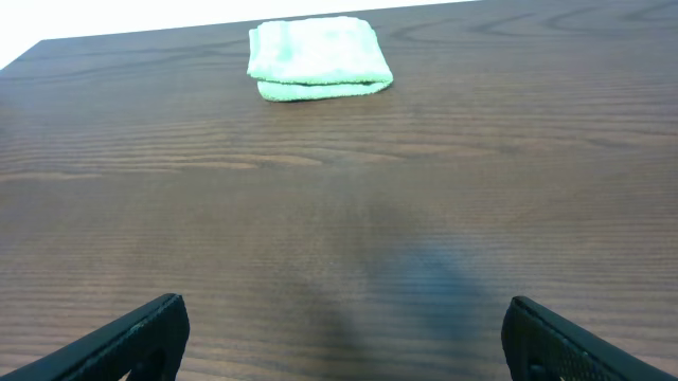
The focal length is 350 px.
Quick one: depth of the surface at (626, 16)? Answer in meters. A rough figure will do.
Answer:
0.45
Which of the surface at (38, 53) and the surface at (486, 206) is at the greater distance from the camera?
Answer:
surface at (38, 53)
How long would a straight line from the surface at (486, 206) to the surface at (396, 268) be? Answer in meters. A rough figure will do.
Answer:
0.09
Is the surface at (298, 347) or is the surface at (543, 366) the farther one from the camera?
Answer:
surface at (298, 347)
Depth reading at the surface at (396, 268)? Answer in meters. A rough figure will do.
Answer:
0.24
